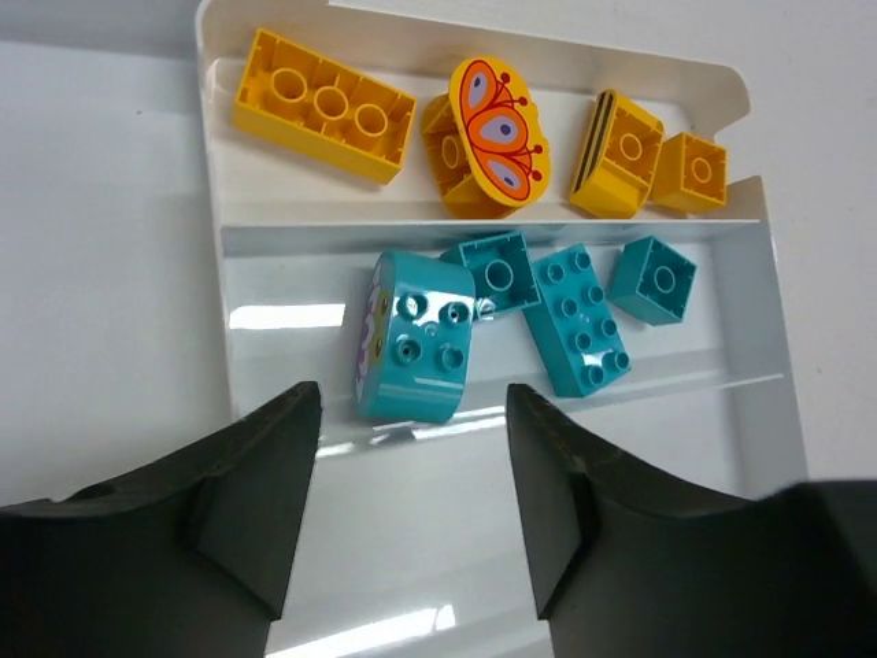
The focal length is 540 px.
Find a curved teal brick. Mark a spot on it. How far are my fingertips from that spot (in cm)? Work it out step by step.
Where the fingertips would meet: at (420, 395), depth ≈ 14.9 cm
Curved teal brick: at (418, 336), depth ≈ 18.4 cm
Ahead = object depth − fingertip depth = 18.4 − 14.9 = 3.5 cm
Right of the fingertips ≈ -0.2 cm
Down from the fingertips ≈ -1.6 cm
Straight-line distance = √(ahead² + right² + down²) = √(3.5² + (-0.2)² + (-1.6)²) = 3.9 cm
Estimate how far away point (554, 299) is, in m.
0.232
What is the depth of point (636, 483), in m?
0.079
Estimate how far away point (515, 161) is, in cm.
21.6
